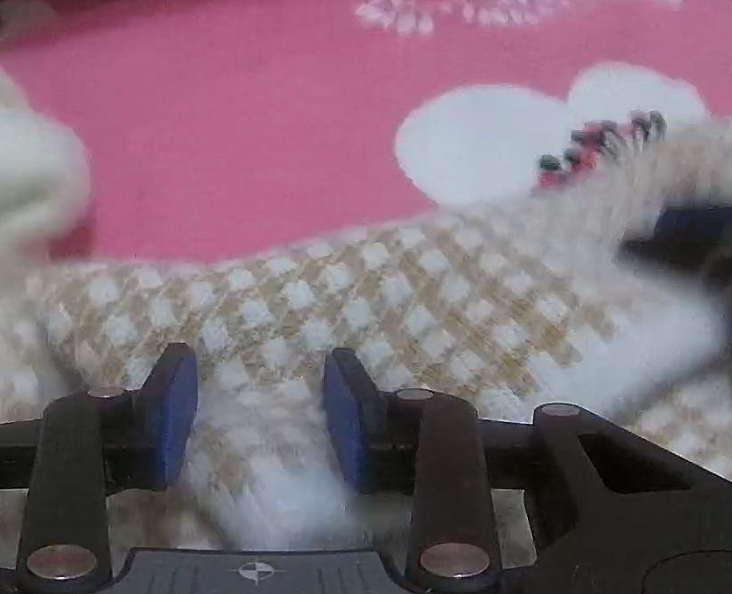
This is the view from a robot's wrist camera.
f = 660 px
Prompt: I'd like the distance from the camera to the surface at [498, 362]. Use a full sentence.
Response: The surface at [498, 362] is at a depth of 13.8 cm.

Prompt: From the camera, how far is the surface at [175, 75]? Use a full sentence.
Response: Measured from the camera, the surface at [175, 75] is 29.5 cm away.

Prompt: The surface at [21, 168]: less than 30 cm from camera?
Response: Yes

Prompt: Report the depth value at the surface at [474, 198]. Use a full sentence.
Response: In this image, the depth of the surface at [474, 198] is roughly 24.5 cm.

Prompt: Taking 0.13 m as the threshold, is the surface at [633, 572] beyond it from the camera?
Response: No

